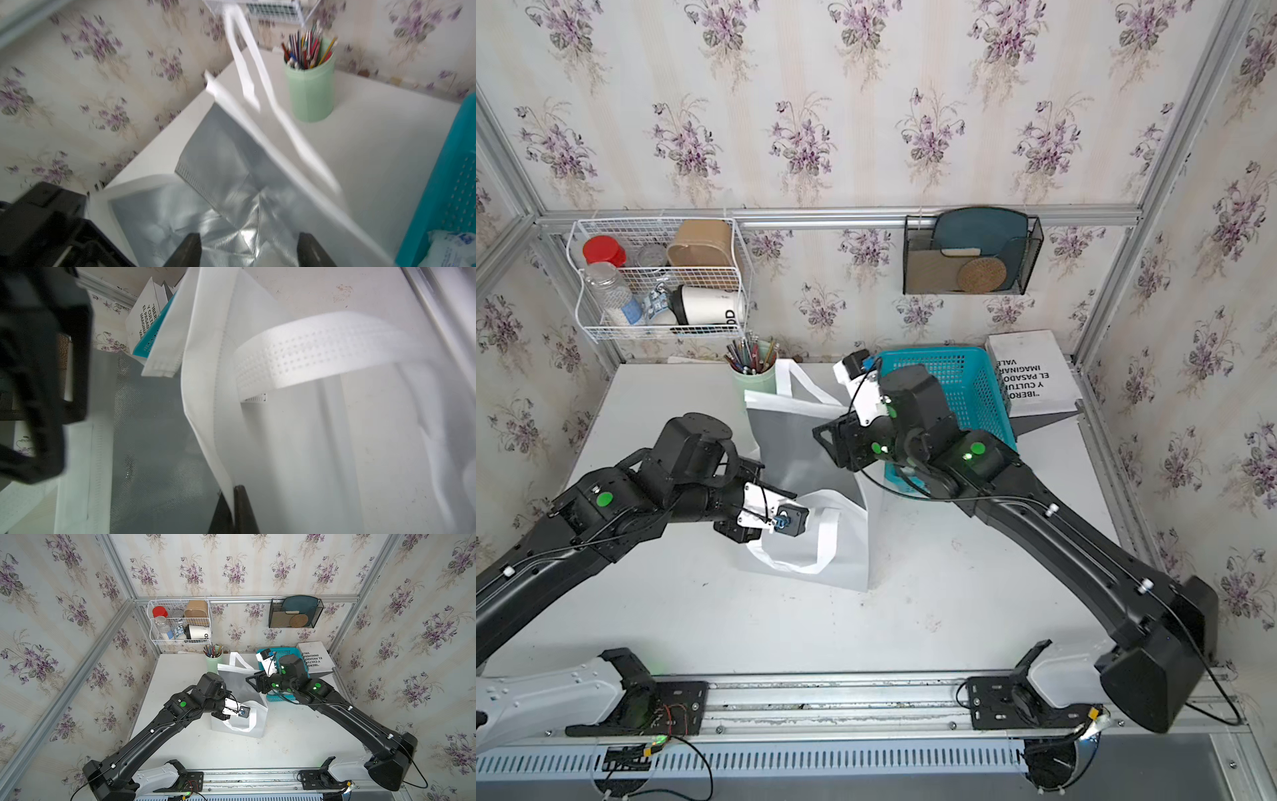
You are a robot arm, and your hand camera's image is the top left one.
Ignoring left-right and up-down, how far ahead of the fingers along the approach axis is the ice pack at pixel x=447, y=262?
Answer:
3.5 in.
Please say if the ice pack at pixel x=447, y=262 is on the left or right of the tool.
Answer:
Right.
